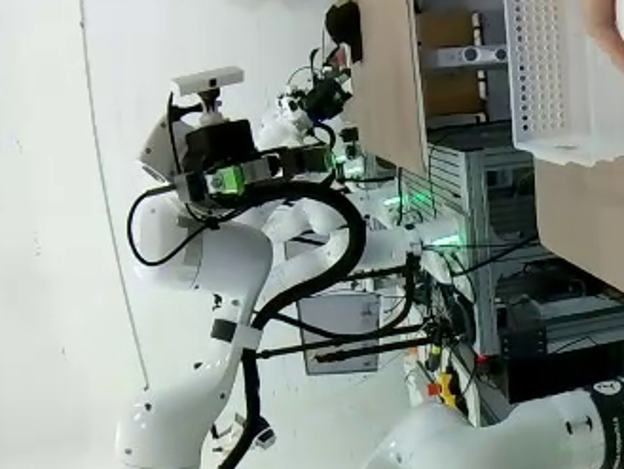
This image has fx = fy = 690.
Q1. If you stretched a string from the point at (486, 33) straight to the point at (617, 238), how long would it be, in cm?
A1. I get 304.7 cm.

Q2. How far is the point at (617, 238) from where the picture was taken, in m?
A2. Somewhere near 0.711 m.

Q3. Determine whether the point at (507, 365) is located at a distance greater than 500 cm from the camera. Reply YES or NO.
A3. NO

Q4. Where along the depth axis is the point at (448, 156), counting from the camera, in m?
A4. Roughly 1.935 m from the viewpoint.

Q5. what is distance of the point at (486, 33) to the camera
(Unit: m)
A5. Around 3.500 m.

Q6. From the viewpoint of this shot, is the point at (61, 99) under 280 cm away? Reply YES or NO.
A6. NO

